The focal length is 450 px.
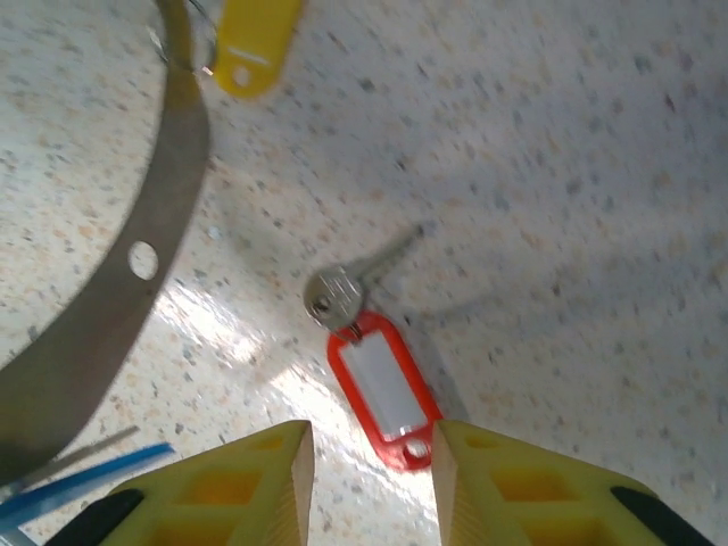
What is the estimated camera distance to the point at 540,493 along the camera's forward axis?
72mm

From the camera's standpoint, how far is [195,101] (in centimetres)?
13.3

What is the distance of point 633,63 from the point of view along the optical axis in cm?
11.2

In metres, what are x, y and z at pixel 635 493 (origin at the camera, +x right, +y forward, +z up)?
(0.038, 0.062, -0.030)

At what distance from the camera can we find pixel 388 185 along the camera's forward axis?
12.5 cm

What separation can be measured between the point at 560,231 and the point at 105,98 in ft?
0.470

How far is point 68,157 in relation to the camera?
5.65 inches

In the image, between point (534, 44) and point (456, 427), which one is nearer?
point (456, 427)

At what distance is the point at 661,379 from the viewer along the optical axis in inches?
4.52

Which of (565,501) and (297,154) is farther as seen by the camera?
(297,154)

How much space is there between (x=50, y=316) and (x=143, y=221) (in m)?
0.050

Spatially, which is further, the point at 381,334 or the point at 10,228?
the point at 10,228

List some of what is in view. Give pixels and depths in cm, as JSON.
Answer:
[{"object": "counter", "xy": [569, 171], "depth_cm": 11.6}]

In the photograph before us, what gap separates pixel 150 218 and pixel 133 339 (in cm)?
3.9

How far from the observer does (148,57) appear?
0.447ft

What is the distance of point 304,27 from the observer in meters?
0.127

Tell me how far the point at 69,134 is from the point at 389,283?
11.5 cm

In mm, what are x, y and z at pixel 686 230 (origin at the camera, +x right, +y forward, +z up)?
(81, 112, 12)
